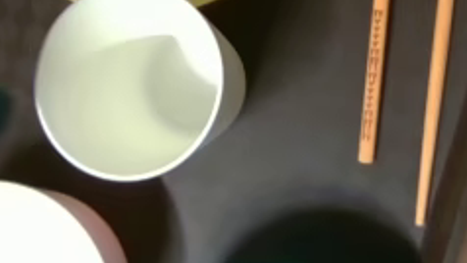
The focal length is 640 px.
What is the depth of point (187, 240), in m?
0.322
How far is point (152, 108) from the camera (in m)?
0.253
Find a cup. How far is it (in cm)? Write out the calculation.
Location: (140, 83)
Edge pixels: (61, 153), (200, 14)
Size in the image = sqrt((200 - 61)**2 + (153 - 14)**2) = 197 px
Actual size ~ 7.8 cm
Depth = focal length * actual size / size in the image = 640 * 7.8 / 197 = 25.3 cm
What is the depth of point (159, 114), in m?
0.251
